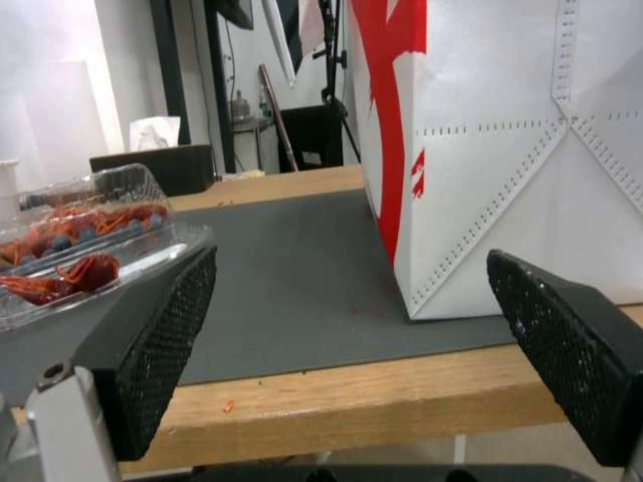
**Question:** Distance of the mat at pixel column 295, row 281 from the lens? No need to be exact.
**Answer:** 30 centimeters.

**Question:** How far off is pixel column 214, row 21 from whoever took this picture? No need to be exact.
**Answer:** 124 centimeters.

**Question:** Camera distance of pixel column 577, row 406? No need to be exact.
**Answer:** 8 centimeters.

